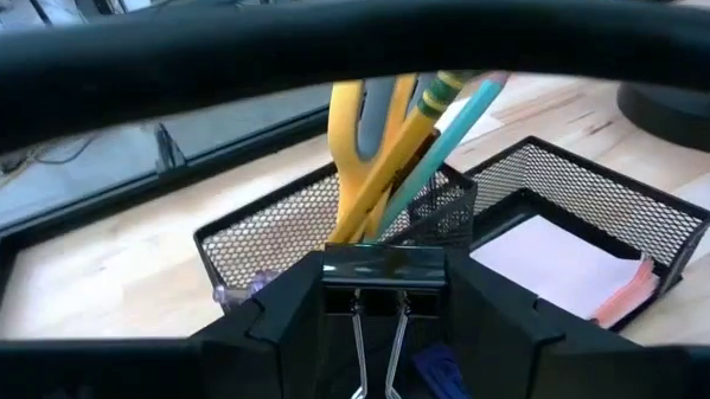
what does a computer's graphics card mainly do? it processes and renders the images shown on the screen.
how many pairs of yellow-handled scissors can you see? there's one pair.
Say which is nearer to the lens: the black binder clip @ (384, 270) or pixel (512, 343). pixel (512, 343)
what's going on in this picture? a gripper is holding a black clip with metal wire handles above a wooden surface, with black mesh trays holding scissors, pencils and paper behind it.
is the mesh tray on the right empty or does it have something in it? it has something in it, including what looks like white paper.
